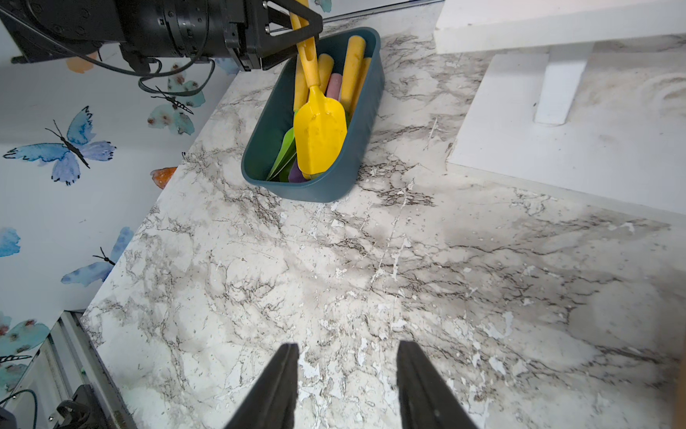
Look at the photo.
what is distance of pixel (108, 116) to the camera
(A) 26 cm
(B) 51 cm
(C) 13 cm
B
Which of pixel (501, 168) or pixel (244, 208) is the shorter distance from the camera?
(A) pixel (501, 168)
(B) pixel (244, 208)
A
checking depth order, pixel (609, 344) or pixel (148, 397) nearer the camera?
(A) pixel (609, 344)
(B) pixel (148, 397)
A
How far into the scene is pixel (598, 168), counting from the camera?
(A) 22 cm
(B) 10 cm
(C) 15 cm
(D) 33 cm
A
Distance from camera to pixel (194, 95): does it exceed 100 cm?
(A) No
(B) Yes
A
Distance, pixel (609, 344) to pixel (148, 397)?
(A) 29 cm
(B) 50 cm
(C) 87 cm
B
